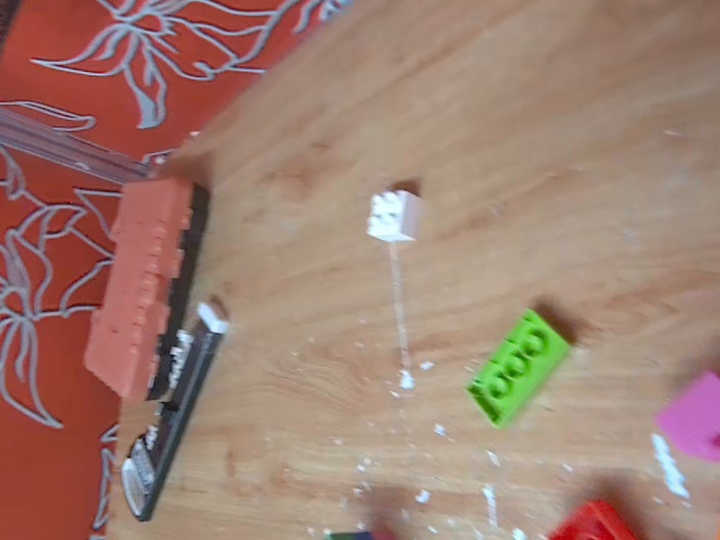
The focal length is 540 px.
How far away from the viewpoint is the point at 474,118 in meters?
0.413

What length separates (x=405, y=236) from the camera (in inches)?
16.65

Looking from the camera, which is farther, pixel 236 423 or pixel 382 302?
pixel 236 423

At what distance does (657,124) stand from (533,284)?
106 mm

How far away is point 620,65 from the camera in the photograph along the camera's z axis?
34.0 cm

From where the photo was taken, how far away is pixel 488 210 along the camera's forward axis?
38.5 cm

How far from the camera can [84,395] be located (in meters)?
0.796

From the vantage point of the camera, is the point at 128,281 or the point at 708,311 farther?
the point at 128,281

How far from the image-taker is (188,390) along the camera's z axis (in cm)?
61.1

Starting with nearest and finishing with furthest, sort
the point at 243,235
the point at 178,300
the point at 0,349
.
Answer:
the point at 243,235, the point at 178,300, the point at 0,349

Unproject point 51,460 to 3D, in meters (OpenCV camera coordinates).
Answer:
(-0.449, 0.259, 0.743)

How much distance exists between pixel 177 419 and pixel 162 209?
0.245m

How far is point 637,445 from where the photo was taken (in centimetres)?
28.2

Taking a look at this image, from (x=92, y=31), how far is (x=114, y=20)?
1.47 inches

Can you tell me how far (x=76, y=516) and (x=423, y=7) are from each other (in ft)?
2.522

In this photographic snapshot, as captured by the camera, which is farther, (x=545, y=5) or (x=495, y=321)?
(x=545, y=5)

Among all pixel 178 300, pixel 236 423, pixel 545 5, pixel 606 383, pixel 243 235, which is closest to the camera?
pixel 606 383

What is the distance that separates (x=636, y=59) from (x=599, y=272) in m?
0.119

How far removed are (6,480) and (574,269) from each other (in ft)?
2.517

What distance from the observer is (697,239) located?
11.27 inches

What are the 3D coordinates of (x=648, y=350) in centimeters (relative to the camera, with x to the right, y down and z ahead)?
(14.9, 4.0, 28.9)

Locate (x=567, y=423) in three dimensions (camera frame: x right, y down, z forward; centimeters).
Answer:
(11.7, 8.1, 31.1)

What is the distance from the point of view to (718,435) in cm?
23.7
